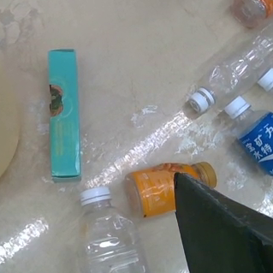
> How much distance separates the camera from the flat teal box located at (63, 112), in millimetres? Leave out the unit.
462
> How far should the jaws open to grab the flat teal box located at (63, 112), in millimetres? Leave out the unit.
38
> How long would the flat teal box located at (63, 112) be if I held it up to a ruler, in millimetres? Leave out the unit.
188
